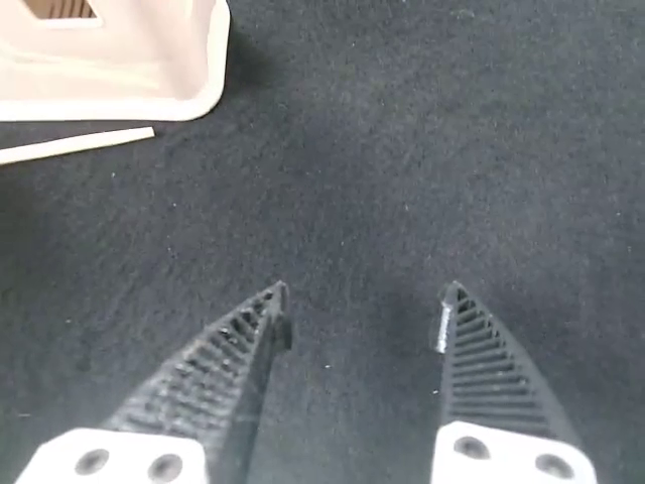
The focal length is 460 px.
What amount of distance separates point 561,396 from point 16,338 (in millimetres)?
205

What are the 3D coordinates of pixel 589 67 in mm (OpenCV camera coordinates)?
(122, -75, 205)

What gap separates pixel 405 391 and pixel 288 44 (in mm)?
159

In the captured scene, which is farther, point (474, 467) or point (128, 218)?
point (128, 218)

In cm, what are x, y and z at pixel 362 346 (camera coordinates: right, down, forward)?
(1.7, 4.2, 17.2)

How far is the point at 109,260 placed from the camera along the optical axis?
18.6cm

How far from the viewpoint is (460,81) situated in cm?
20.4

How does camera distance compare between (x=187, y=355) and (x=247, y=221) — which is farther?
(x=247, y=221)

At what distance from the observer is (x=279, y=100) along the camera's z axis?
205 mm

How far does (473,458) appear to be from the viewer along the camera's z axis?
7.6 centimetres

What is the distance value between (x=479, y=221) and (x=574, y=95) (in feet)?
0.245

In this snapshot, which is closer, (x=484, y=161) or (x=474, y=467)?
(x=474, y=467)

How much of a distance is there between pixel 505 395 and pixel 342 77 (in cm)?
15.8

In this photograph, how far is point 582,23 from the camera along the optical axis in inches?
8.36

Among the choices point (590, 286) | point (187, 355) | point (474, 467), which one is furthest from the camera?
point (590, 286)

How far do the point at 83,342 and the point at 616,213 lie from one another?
0.215 meters

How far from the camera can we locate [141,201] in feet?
0.633

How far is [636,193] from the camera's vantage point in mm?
186

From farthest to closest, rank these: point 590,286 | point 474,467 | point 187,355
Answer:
point 590,286
point 187,355
point 474,467

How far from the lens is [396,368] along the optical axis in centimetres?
16.9

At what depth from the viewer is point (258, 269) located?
7.16 inches

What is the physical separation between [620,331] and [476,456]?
12.6 centimetres

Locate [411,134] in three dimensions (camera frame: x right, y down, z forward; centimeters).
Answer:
(4.1, -4.4, 19.7)
